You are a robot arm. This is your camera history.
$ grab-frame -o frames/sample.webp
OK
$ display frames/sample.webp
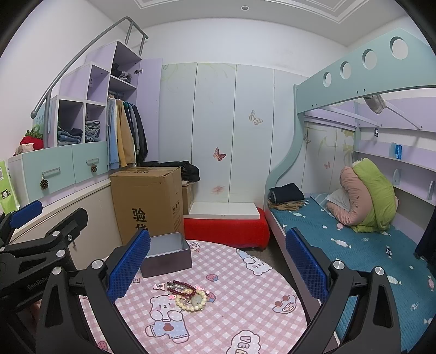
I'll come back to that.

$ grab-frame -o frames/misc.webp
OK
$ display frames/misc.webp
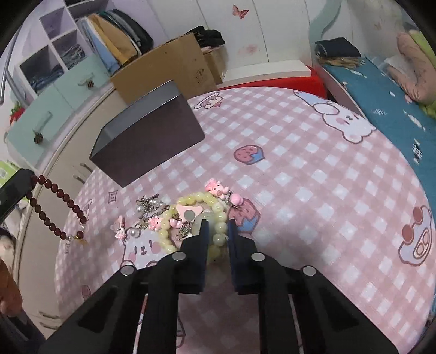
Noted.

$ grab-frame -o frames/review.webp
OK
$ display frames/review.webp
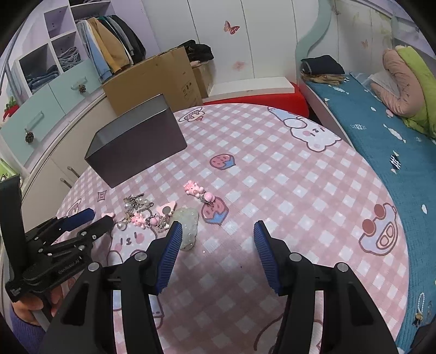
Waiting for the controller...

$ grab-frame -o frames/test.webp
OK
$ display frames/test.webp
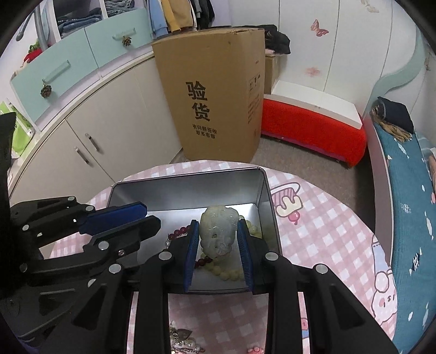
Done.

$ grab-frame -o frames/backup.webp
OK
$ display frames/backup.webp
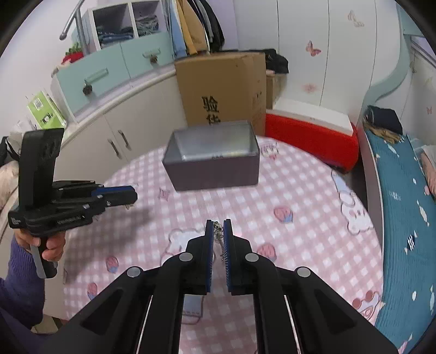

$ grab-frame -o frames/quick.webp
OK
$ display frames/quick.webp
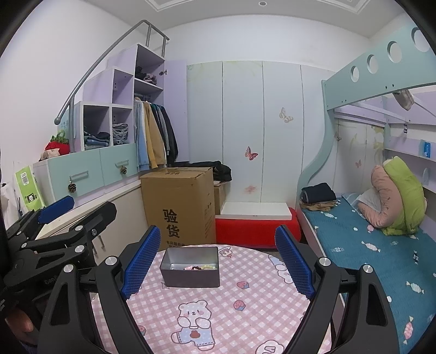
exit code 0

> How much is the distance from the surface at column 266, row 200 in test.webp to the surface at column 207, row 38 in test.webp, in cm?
Around 62.2 cm.
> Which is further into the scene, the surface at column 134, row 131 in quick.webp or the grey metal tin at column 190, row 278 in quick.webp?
The surface at column 134, row 131 in quick.webp.
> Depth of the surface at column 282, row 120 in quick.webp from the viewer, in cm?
Around 145.6 cm.
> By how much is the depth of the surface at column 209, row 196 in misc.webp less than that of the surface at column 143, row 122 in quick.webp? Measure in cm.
99.7 cm.
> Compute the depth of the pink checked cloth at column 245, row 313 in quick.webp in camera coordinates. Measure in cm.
Around 28.4 cm.
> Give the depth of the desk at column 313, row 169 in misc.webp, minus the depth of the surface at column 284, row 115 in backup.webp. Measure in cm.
-96.6 cm.
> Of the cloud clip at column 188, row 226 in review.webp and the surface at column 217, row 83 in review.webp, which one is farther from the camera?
The surface at column 217, row 83 in review.webp.
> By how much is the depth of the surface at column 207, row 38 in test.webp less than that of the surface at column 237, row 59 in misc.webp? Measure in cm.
67.6 cm.
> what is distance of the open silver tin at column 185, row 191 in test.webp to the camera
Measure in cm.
Around 16.0 cm.
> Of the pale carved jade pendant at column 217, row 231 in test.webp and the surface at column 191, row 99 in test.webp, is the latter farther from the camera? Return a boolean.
True
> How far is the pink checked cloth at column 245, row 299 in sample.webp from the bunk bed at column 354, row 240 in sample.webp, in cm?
Around 111.4 cm.
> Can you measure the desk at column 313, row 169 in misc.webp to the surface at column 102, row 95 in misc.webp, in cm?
Around 110.2 cm.
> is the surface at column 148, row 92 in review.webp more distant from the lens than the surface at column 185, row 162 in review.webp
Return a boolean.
True
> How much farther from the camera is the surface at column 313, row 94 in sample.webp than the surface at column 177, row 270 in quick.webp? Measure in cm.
74.7 cm.
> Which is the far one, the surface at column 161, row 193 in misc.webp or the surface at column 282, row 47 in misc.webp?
The surface at column 282, row 47 in misc.webp.
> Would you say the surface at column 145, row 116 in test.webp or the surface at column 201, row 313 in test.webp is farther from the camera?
The surface at column 145, row 116 in test.webp.
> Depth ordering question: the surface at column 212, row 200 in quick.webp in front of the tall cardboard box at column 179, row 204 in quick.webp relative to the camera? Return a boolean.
False
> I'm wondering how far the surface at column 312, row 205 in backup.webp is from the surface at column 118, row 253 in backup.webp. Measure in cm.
Around 31.8 cm.
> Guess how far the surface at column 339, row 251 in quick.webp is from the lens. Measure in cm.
Around 76.3 cm.
